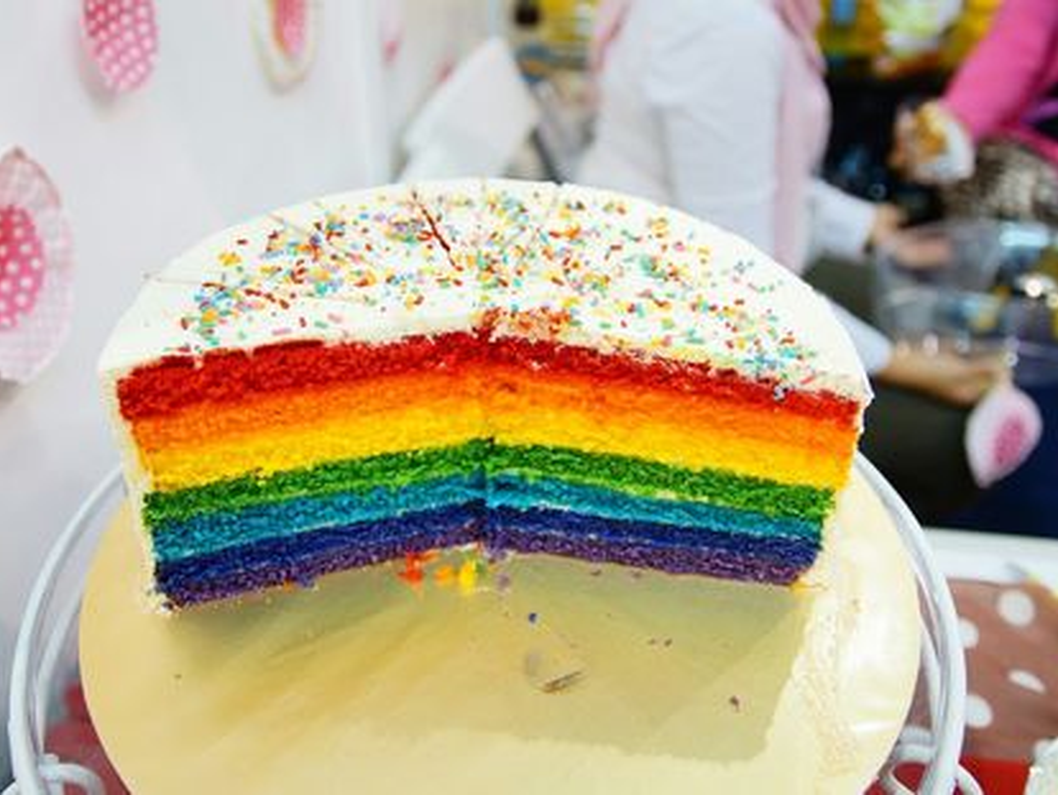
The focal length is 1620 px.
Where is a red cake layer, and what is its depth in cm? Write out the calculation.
Location: (435, 354)
Edges: (129, 374), (854, 405)
Size in the image = √((854 − 129)² + (405 − 374)²) = 726 px
Actual size ≈ 21.3 cm
Distance from the camera = focal length × actual size / size in the image = 1620 × 21.3 / 726 = 47.5 cm
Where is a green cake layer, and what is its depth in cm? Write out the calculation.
Location: (491, 466)
Edges: (144, 502), (829, 492)
Size in the image = √((829 − 144)² + (502 − 492)²) = 685 px
Actual size ≈ 21.3 cm
Distance from the camera = focal length × actual size / size in the image = 1620 × 21.3 / 685 = 50.4 cm
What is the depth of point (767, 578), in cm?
50.6
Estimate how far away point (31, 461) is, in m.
0.514
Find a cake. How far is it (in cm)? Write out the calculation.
Location: (476, 394)
Edges: (108, 394), (867, 387)
Size in the image = √((867 − 108)² + (394 − 387)²) = 759 px
Actual size ≈ 23.2 cm
Distance from the camera = focal length × actual size / size in the image = 1620 × 23.2 / 759 = 49.5 cm
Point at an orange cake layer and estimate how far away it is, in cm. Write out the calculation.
Location: (489, 415)
Edges: (131, 425), (852, 430)
Size in the image = √((852 − 131)² + (430 − 425)²) = 721 px
Actual size ≈ 21.8 cm
Distance from the camera = focal length × actual size / size in the image = 1620 × 21.8 / 721 = 49.0 cm
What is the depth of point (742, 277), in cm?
50.1
